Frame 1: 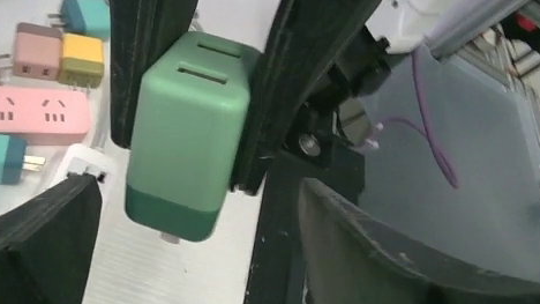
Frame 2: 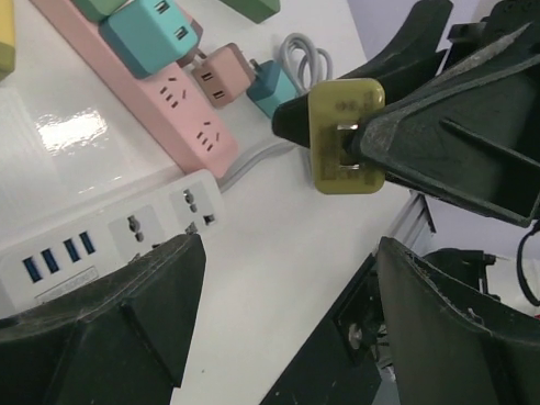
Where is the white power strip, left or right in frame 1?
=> left
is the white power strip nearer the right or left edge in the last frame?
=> left
